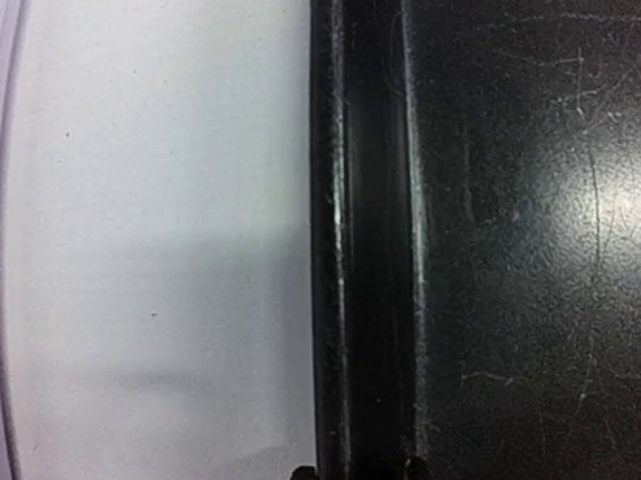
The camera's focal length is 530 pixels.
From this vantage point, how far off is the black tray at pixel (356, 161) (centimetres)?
9.3 cm
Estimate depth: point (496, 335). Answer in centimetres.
9.8 cm
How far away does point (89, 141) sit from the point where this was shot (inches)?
5.1 in
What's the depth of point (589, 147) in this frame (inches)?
3.8 in
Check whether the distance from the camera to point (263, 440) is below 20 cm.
yes
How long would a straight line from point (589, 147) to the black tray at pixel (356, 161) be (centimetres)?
4.8 cm
